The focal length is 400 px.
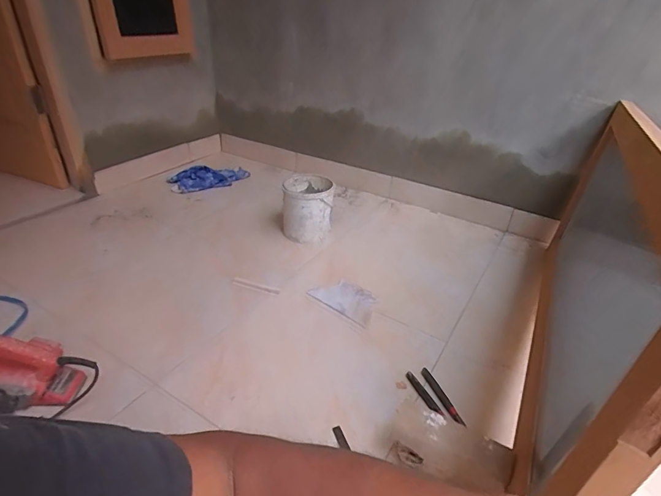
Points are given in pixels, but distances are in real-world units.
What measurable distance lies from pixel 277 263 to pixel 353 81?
836 millimetres

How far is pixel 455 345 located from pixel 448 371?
9.8 cm

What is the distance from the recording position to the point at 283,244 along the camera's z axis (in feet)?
4.62

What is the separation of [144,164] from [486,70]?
1.50m

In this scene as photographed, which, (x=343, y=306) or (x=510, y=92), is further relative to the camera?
(x=510, y=92)

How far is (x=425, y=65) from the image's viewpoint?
1.43 m

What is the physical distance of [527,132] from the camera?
136.3 centimetres

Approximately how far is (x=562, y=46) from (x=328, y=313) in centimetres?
104.4

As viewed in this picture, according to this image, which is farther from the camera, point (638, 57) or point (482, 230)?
point (482, 230)

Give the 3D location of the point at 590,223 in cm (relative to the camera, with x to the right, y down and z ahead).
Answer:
(75.1, -7.0, 116.3)

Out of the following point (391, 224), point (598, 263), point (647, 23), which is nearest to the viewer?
point (598, 263)

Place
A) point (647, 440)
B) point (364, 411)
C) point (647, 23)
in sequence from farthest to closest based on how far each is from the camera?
point (647, 23) > point (364, 411) > point (647, 440)

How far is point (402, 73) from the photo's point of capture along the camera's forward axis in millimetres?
1490

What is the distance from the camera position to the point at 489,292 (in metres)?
1.24

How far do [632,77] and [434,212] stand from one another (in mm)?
734

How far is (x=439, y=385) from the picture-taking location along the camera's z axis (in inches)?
35.95

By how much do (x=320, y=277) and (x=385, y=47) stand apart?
0.90 meters

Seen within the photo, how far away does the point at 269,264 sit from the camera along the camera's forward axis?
50.29 inches

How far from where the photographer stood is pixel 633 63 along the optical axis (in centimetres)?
112.4

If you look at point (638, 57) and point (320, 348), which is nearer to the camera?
point (320, 348)

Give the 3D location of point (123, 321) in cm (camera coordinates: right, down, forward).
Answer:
(-87.9, 31.1, 171.4)

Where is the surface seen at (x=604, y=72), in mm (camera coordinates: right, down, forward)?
(798, -511, 1173)

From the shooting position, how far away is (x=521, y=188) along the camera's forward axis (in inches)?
56.49
